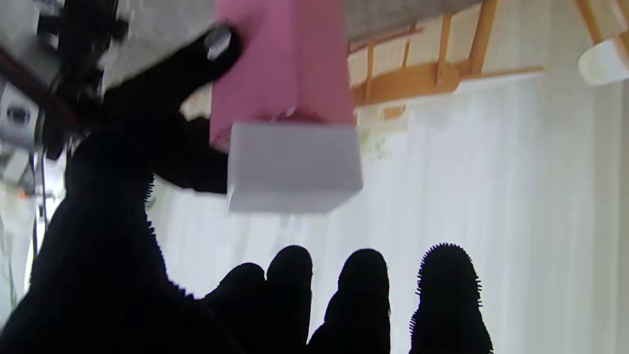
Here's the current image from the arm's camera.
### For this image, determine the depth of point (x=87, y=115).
around 7.1 in

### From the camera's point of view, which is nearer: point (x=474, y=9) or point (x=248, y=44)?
point (x=248, y=44)

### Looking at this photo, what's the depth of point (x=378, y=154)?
around 22.4 in

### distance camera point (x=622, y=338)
around 14.3 in

